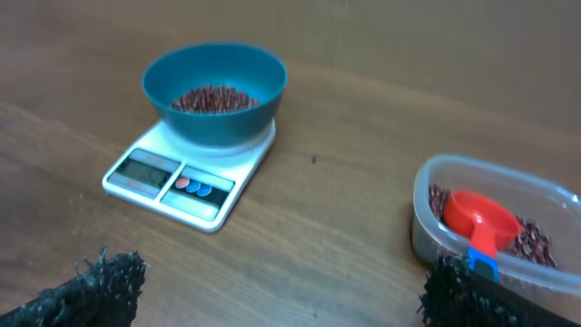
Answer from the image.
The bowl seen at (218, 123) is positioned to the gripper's left.
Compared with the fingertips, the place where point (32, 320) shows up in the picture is lower.
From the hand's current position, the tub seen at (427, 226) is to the right.
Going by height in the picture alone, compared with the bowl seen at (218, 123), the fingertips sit lower.
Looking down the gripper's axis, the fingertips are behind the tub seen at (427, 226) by 6 in.
